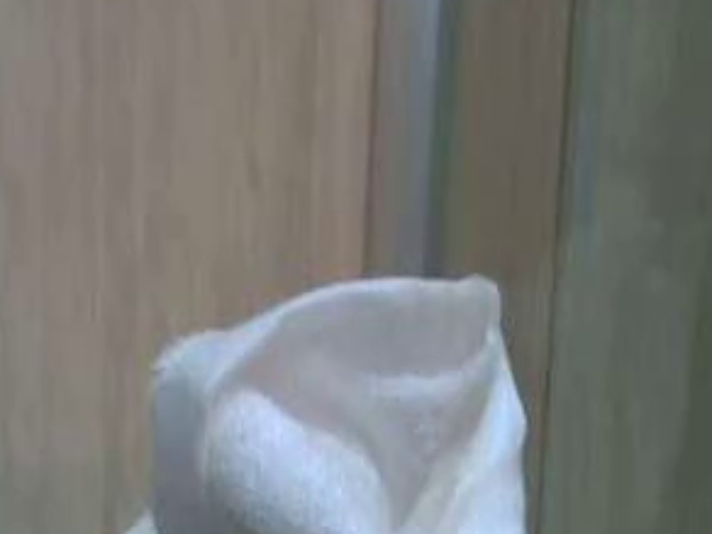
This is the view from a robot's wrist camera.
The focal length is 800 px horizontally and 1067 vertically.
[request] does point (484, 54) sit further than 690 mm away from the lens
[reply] No.
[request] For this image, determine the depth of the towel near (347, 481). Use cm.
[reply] About 19.3 cm.
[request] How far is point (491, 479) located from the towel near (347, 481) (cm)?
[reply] About 4.7 cm.
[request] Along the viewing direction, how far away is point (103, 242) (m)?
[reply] About 0.301 m.
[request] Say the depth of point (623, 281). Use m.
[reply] About 0.498 m.
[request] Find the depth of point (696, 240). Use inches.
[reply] About 19.0 in.
